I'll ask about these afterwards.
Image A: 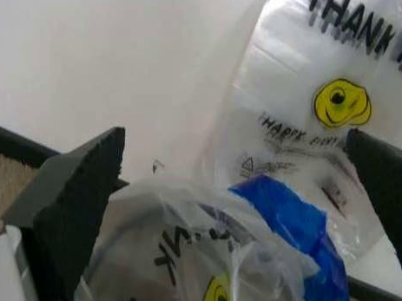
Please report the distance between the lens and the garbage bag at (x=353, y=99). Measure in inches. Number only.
14.9
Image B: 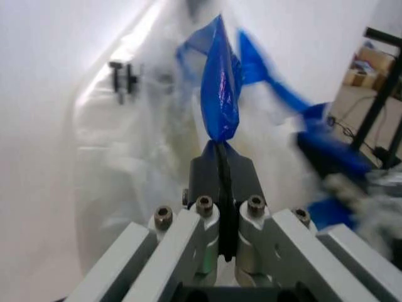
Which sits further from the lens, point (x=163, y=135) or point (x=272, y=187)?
point (x=272, y=187)
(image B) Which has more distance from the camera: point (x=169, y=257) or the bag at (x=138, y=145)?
bag at (x=138, y=145)
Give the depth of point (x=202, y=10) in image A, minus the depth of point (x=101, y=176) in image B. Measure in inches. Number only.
3.2
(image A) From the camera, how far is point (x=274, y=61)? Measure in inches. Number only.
13.9
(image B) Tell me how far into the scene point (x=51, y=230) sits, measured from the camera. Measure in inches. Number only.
12.8
